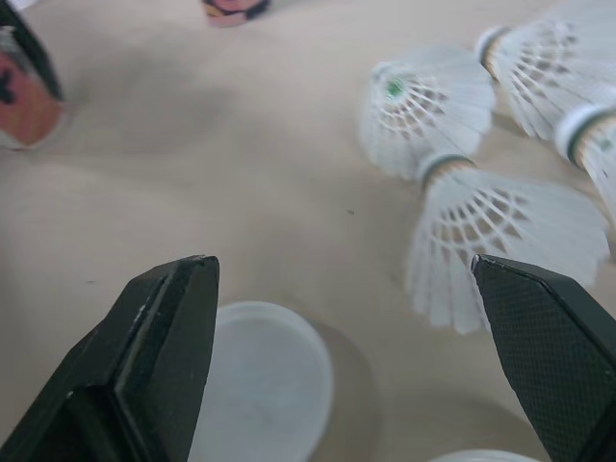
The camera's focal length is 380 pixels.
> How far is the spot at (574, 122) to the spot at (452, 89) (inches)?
2.2 inches
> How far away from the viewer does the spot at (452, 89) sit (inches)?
7.2 inches
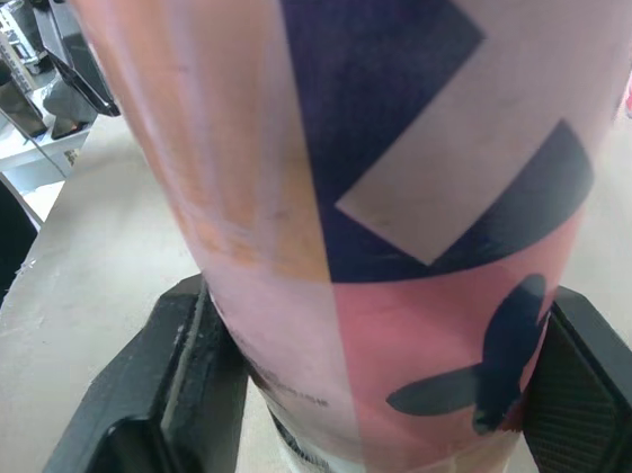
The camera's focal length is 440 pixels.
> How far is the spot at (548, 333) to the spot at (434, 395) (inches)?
1.0 inches
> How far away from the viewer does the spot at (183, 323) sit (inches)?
2.6 inches
